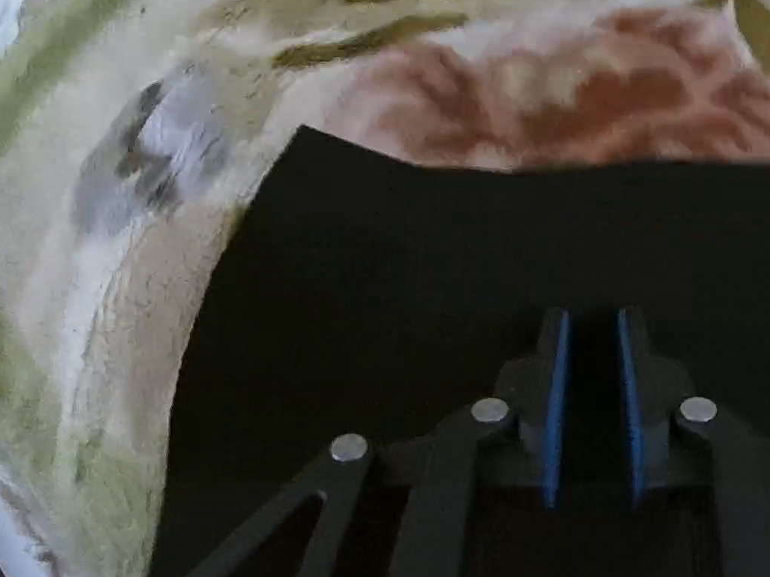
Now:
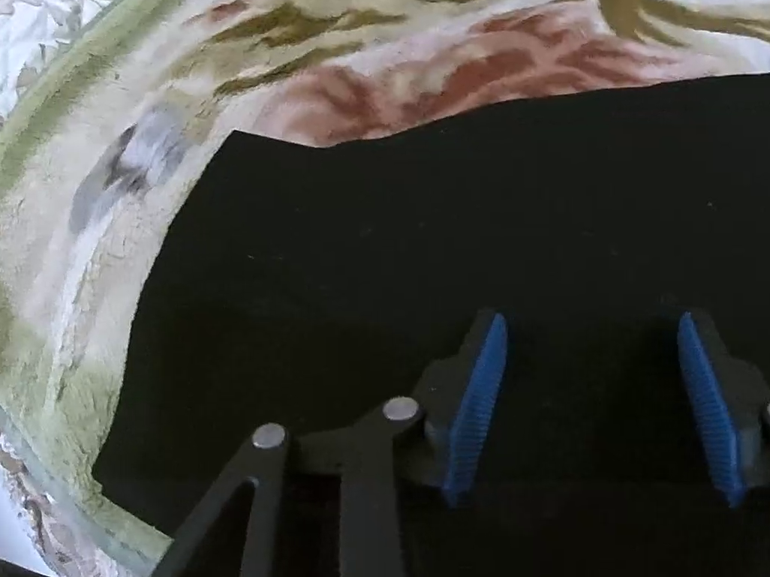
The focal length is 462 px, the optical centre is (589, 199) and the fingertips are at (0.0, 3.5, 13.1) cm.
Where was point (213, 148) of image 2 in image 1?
[271, 152]
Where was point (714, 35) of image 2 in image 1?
out of view
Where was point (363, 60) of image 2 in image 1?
[467, 40]
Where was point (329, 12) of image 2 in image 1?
out of view
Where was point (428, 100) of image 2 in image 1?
[554, 116]
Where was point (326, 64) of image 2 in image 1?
[422, 41]
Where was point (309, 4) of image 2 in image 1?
out of view
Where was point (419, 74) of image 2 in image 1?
[537, 72]
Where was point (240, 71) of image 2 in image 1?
[307, 33]
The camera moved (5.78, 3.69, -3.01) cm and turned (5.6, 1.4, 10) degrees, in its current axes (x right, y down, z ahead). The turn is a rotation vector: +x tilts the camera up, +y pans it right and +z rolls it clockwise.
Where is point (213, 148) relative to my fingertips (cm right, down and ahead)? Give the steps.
Match in image 1: (271, 152)
Lens distortion: too large to triangulate
Depth by eye ≈ 15.5 cm
Right of the camera ≈ -16.8 cm
Down from the camera ≈ -2.3 cm
From the fingertips = (right, down, depth) − fingertips = (-16.8, -2.3, 15.5) − (0.0, 3.5, 13.1) = (-16.8, -5.8, 2.4) cm
If I closed now, would that point be between the fingertips? no
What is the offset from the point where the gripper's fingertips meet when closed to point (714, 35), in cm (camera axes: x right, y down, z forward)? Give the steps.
Match in image 1: out of view, so can't triangulate
Depth by eye ≈ 27.9 cm
Right of the camera ≈ 8.1 cm
Down from the camera ≈ -10.6 cm
From the fingertips = (right, down, depth) − fingertips = (8.1, -10.6, 27.9) − (0.0, 3.5, 13.1) = (8.1, -14.1, 14.8) cm
If I closed now, would that point be between the fingertips? no
